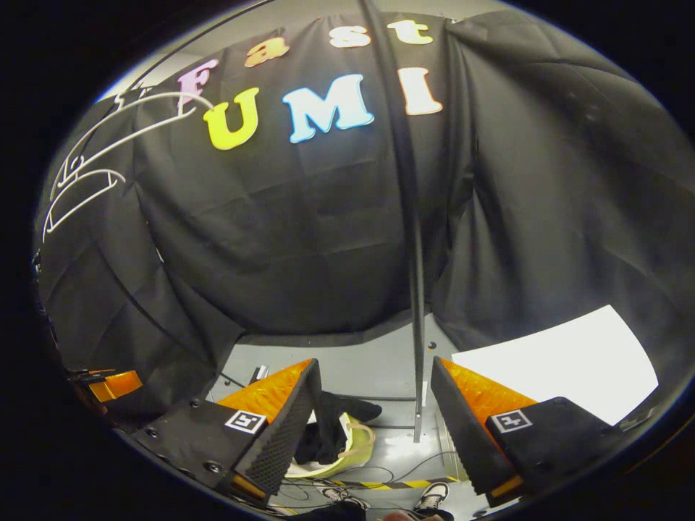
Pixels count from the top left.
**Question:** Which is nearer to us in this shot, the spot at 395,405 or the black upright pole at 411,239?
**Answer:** It looks like the black upright pole at 411,239 is nearer.

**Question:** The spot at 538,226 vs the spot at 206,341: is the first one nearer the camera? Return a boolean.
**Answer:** True

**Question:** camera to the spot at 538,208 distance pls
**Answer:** It's 53.7 centimeters away.

